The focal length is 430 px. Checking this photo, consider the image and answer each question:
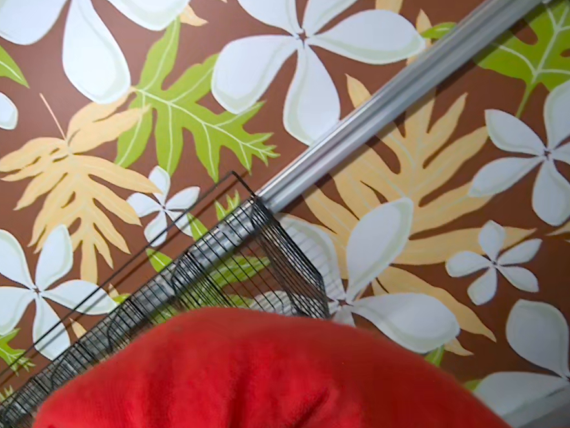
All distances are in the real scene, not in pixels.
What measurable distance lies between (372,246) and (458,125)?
160 millimetres

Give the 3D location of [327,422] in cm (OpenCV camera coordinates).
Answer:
(0.6, 3.5, 8.4)

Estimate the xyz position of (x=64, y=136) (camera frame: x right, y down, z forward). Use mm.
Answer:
(-295, -96, 529)

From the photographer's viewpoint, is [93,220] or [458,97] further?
[93,220]

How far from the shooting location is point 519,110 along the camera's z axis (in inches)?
21.01

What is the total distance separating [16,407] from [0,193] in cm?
33.0

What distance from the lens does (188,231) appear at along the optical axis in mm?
574

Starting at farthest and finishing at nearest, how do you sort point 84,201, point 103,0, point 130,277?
1. point 130,277
2. point 84,201
3. point 103,0

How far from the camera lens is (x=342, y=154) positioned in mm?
516

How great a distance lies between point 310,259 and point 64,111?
36.9 centimetres

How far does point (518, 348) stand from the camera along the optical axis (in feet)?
2.034

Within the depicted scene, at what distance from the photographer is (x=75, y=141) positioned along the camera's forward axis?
1.745ft

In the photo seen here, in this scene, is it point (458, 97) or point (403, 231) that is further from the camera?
point (403, 231)

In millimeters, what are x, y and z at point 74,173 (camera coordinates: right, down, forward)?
(-287, -51, 546)

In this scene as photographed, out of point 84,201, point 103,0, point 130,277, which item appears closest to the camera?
point 103,0

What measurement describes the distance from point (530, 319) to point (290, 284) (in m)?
0.280

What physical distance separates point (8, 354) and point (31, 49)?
458 millimetres

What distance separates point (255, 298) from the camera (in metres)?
0.604

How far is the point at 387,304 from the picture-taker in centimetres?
60.6

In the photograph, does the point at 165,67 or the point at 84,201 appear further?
the point at 84,201

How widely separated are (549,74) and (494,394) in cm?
36.8

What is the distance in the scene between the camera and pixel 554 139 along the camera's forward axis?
543 millimetres

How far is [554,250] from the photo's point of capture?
581 millimetres
